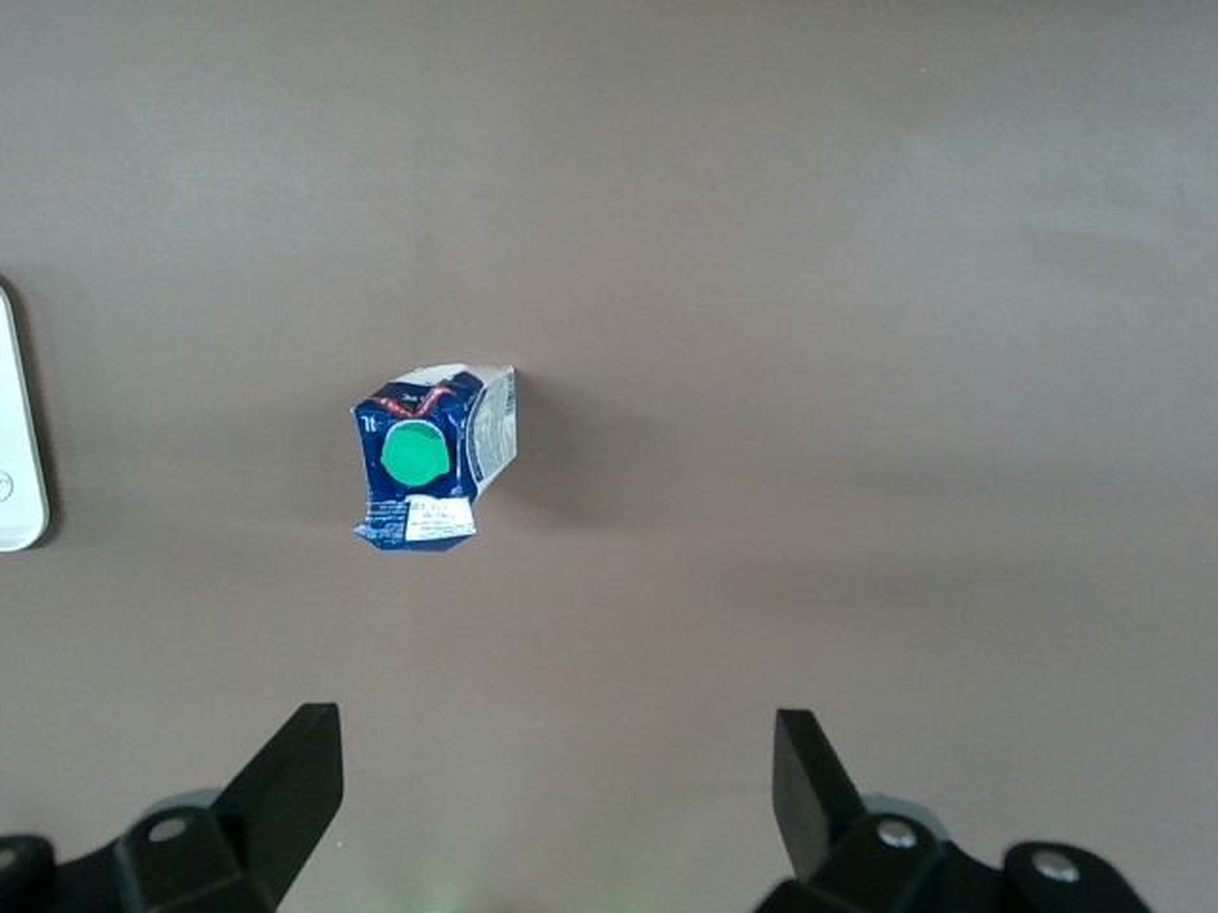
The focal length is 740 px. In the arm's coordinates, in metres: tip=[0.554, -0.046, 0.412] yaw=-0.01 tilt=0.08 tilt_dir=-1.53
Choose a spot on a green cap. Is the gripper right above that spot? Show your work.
Green cap: pixel (412, 455)
Where the gripper would land: (591, 433)
Error right in the image ≈ -0.088 m
Error up in the image ≈ 0.021 m, after correcting for the viewing angle (in raw pixels, the point is below the landing spot)
Image right, in the arm's axes = (cos(yaw), sin(yaw)) = (cos(-0.01), sin(-0.01)) = (1.000, -0.010)
Image up, in the arm's axes = (-sin(yaw), cos(yaw)) = (0.010, 1.000)
Move = error right × image right + error up × image up = -0.088 × (1.000, -0.010) + 0.021 × (0.010, 1.000) = (-0.088, 0.022) m
New position = tip + move = (0.554, -0.046) + (-0.088, 0.022) = (0.466, -0.024) m
Distance to move = √((-0.088)² + 0.022²) = 0.091 m
Lined up (within 0.02 m)? 0.091 ≥ 0.02, so no
